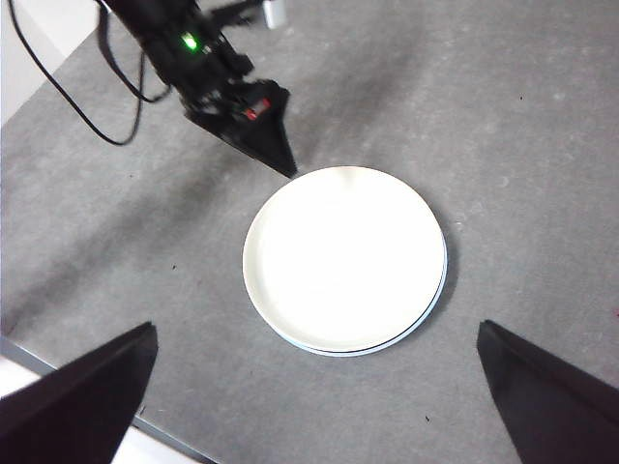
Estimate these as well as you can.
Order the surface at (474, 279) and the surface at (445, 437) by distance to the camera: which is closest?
The surface at (445, 437) is nearer the lens.
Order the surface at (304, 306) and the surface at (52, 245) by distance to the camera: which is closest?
The surface at (304, 306) is nearer the lens.
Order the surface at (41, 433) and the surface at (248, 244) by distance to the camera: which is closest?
The surface at (41, 433) is nearer the lens.
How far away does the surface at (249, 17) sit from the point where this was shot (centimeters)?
About 36.3cm.
